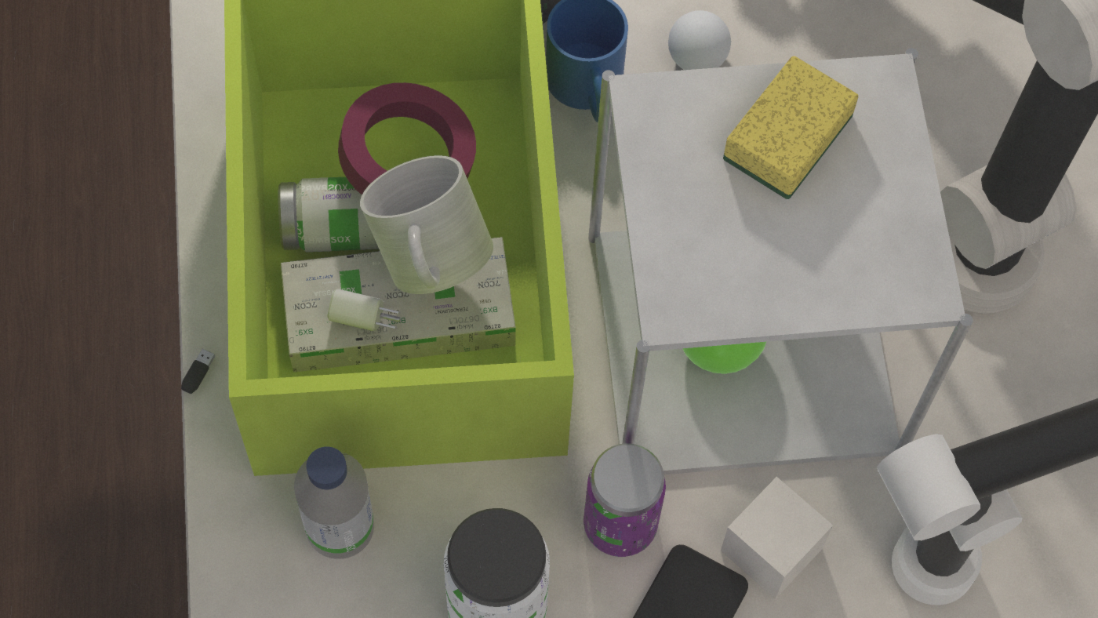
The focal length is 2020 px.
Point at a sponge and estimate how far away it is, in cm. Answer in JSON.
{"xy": [790, 127], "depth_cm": 147.1}
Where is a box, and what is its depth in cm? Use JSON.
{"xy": [422, 316], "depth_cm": 168.6}
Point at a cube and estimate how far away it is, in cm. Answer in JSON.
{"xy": [776, 537], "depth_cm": 159.2}
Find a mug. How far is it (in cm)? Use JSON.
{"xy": [584, 40], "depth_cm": 184.3}
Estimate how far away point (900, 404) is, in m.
1.706
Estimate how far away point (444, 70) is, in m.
1.809
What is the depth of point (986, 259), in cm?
165.2
